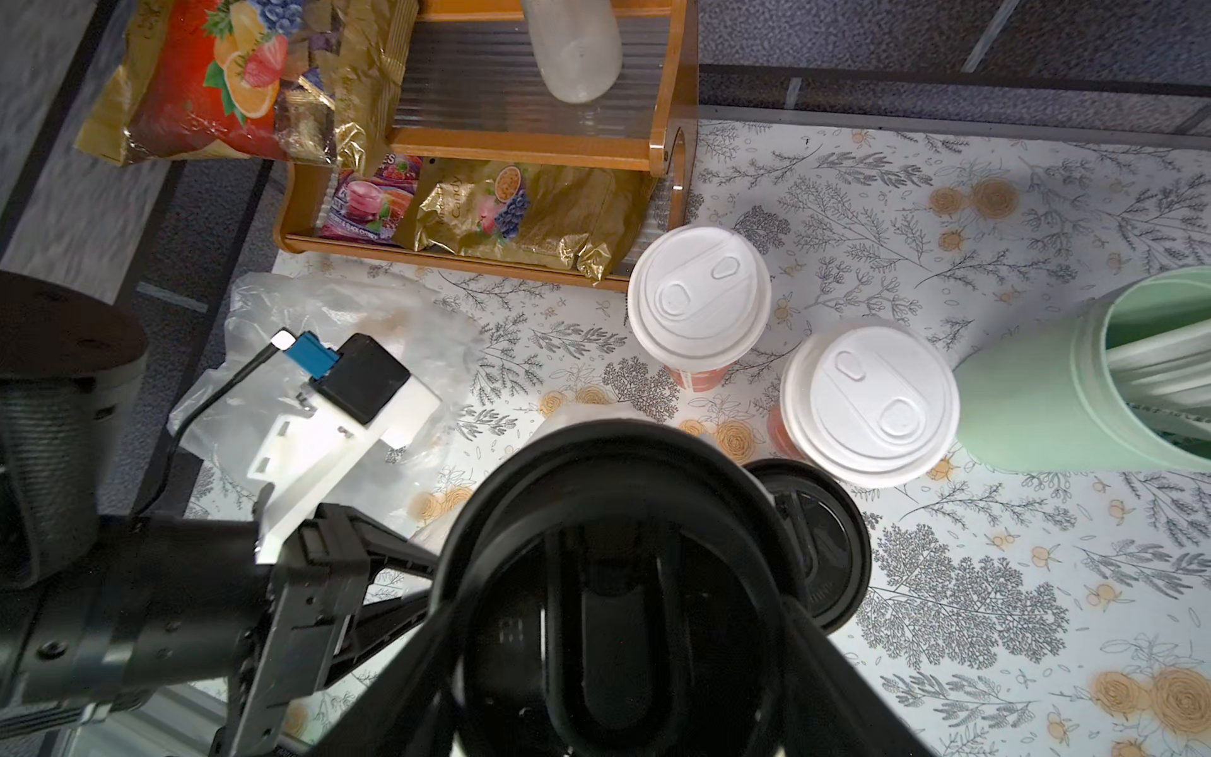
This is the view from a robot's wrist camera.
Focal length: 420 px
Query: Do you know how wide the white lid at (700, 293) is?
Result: About 88 mm, judging by the image.
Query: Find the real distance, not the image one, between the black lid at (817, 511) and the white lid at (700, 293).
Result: Straight line: 131 mm.
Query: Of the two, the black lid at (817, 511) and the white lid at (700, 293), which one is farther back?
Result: The white lid, it's more distant.
